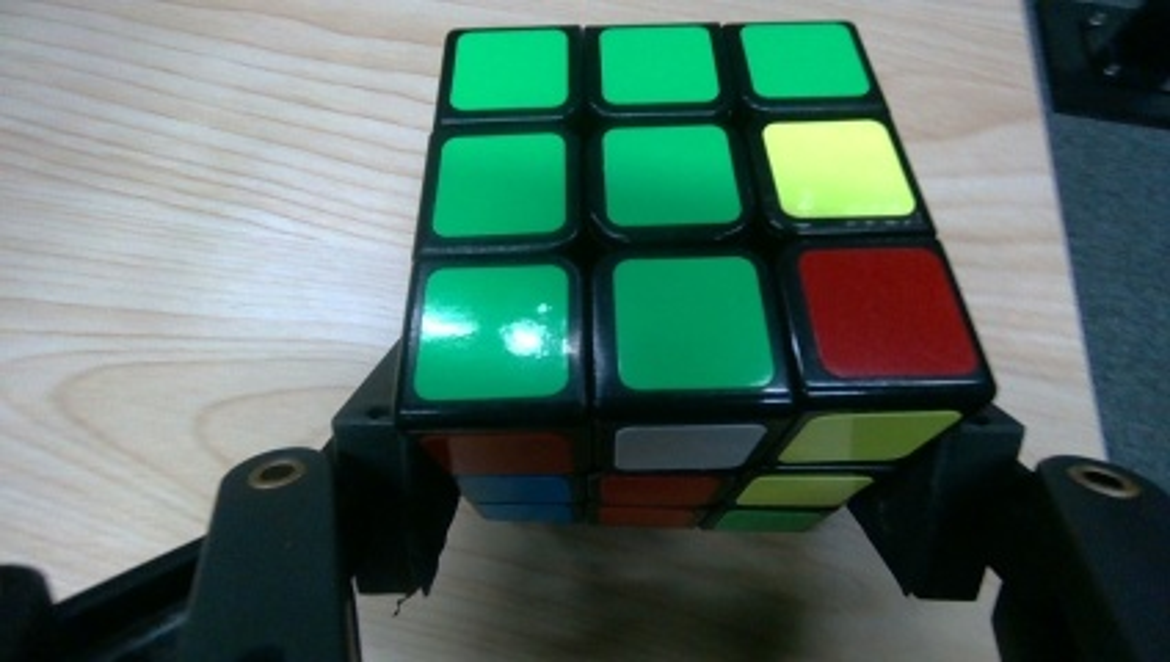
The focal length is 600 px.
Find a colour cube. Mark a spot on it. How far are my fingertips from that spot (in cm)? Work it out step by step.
Where the fingertips would meet: pixel (631, 365), depth ≈ 11.2 cm
Colour cube: pixel (693, 351), depth ≈ 5.4 cm
Forward = object depth − fingertip depth = 5.4 − 11.2 = -5.8 cm
Right of the fingertips ≈ 0.1 cm
Down from the fingertips ≈ -0.5 cm
Total distance = √(forward² + right² + down²) = √((-5.8)² + 0.1² + (-0.5)²) = 5.8 cm
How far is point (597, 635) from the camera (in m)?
0.099
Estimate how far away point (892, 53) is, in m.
0.163
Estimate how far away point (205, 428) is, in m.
0.114
